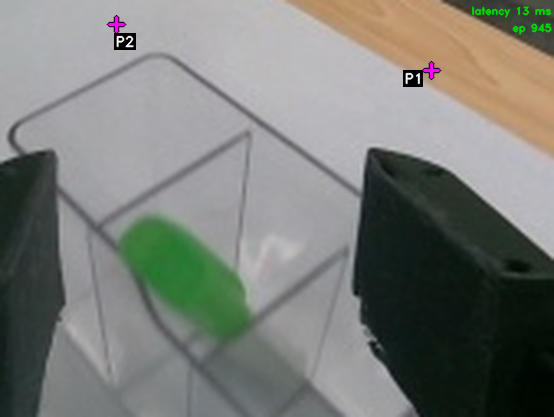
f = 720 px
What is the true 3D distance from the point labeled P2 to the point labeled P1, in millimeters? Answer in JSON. {"estimate_mm": 184}
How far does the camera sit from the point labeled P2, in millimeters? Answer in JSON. {"estimate_mm": 399}
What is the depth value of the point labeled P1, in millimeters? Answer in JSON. {"estimate_mm": 429}
